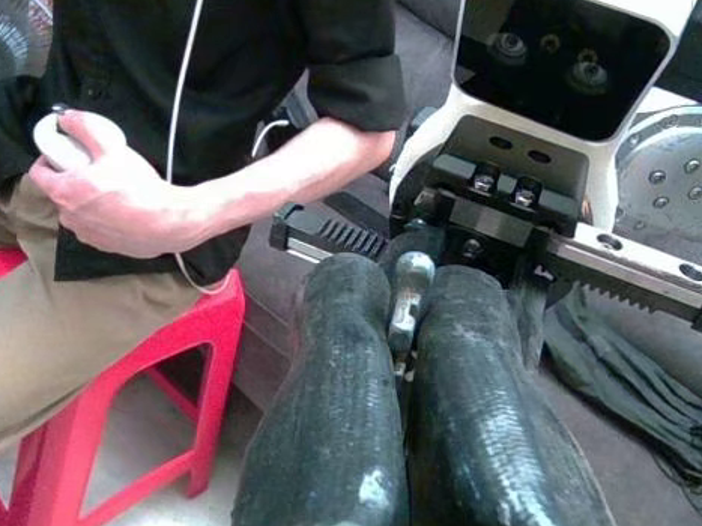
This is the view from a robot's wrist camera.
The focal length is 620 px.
How far from the spot at x=74, y=27 is the spot at x=375, y=15?
A) 11.4 inches
B) 6.1 inches
C) 1.8 inches
D) 3.3 inches
A)
Would the spot at x=169, y=72 be farther from the viewpoint than the spot at x=659, y=406?
A) Yes
B) No
B)
How far from the camera would you say the spot at x=441, y=433 is?
A) 10.1 inches
B) 2.5 inches
C) 5.0 inches
D) 20.6 inches
B)
